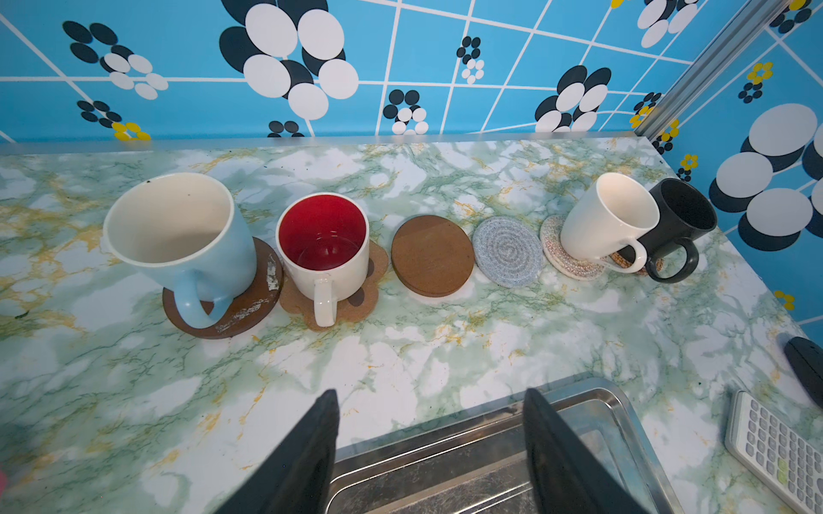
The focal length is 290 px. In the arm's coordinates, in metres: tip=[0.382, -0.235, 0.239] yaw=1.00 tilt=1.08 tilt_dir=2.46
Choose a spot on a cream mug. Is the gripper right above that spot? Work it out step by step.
Cream mug: at (606, 223)
Spot straight below the gripper: (376, 434)
Error right in the image ≈ 0.242 m
Error up in the image ≈ 0.196 m
Image right, in the arm's axes = (cos(yaw), sin(yaw)) = (cos(1.00), sin(1.00)) = (0.540, 0.841)
Image up, in the arm's axes = (-sin(yaw), cos(yaw)) = (-0.841, 0.540)
Move = error right × image right + error up × image up = 0.242 × (0.540, 0.841) + 0.196 × (-0.841, 0.540) = (-0.034, 0.309) m
Target = tip + move = (0.382, -0.235) + (-0.034, 0.309) = (0.348, 0.074) m
Length of the move = √((-0.034)² + 0.309²) = 0.311 m
Lined up (within 0.02 m)? 0.311 ≥ 0.02, so no
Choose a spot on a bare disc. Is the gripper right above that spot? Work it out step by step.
Bare disc: at (431, 255)
Spot straight below the gripper: (376, 434)
Error right in the image ≈ 0.053 m
Error up in the image ≈ 0.186 m
Image right, in the arm's axes = (cos(yaw), sin(yaw)) = (cos(1.00), sin(1.00)) = (0.540, 0.841)
Image up, in the arm's axes = (-sin(yaw), cos(yaw)) = (-0.841, 0.540)
Move = error right × image right + error up × image up = 0.053 × (0.540, 0.841) + 0.186 × (-0.841, 0.540) = (-0.128, 0.145) m
Target = tip + move = (0.382, -0.235) + (-0.128, 0.145) = (0.254, -0.090) m
Length of the move = √((-0.128)² + 0.145²) = 0.193 m
Lined up (within 0.02 m)? 0.193 ≥ 0.02, so no
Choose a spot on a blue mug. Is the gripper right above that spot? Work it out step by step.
Blue mug: at (178, 236)
Spot straight below the gripper: (376, 434)
Error right in the image ≈ -0.206 m
Error up in the image ≈ 0.145 m
Image right, in the arm's axes = (cos(yaw), sin(yaw)) = (cos(1.00), sin(1.00)) = (0.540, 0.841)
Image up, in the arm's axes = (-sin(yaw), cos(yaw)) = (-0.841, 0.540)
Move = error right × image right + error up × image up = -0.206 × (0.540, 0.841) + 0.145 × (-0.841, 0.540) = (-0.233, -0.095) m
Target = tip + move = (0.382, -0.235) + (-0.233, -0.095) = (0.149, -0.330) m
Length of the move = √((-0.233)² + (-0.095)²) = 0.252 m
Lined up (within 0.02 m)? 0.252 ≥ 0.02, so no
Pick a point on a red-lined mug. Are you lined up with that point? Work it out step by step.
Red-lined mug: at (325, 249)
Spot straight below the gripper: (376, 434)
Error right in the image ≈ -0.079 m
Error up in the image ≈ 0.176 m
Image right, in the arm's axes = (cos(yaw), sin(yaw)) = (cos(1.00), sin(1.00)) = (0.540, 0.841)
Image up, in the arm's axes = (-sin(yaw), cos(yaw)) = (-0.841, 0.540)
Move = error right × image right + error up × image up = -0.079 × (0.540, 0.841) + 0.176 × (-0.841, 0.540) = (-0.191, 0.029) m
Target = tip + move = (0.382, -0.235) + (-0.191, 0.029) = (0.191, -0.206) m
Length of the move = √((-0.191)² + 0.029²) = 0.193 m
Lined up (within 0.02 m)? 0.193 ≥ 0.02, so no
